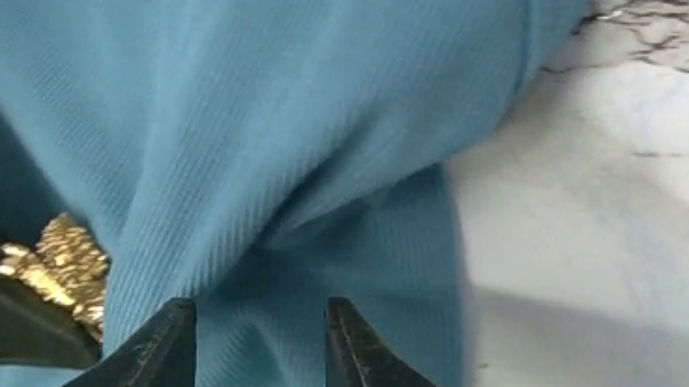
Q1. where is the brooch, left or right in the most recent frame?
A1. Left.

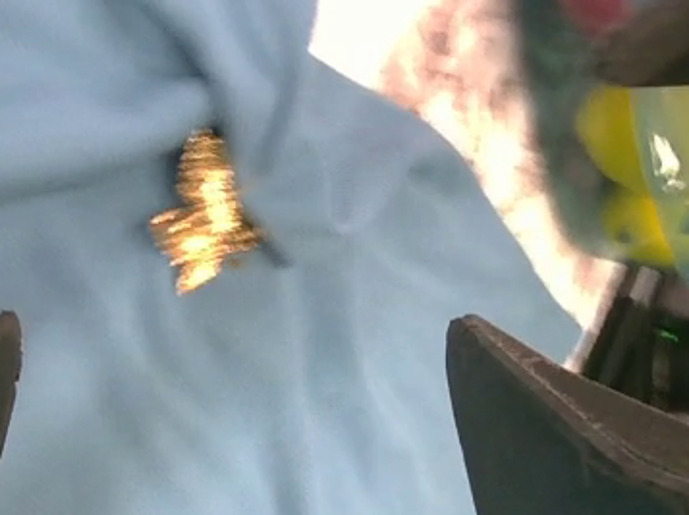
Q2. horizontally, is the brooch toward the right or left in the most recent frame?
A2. Left.

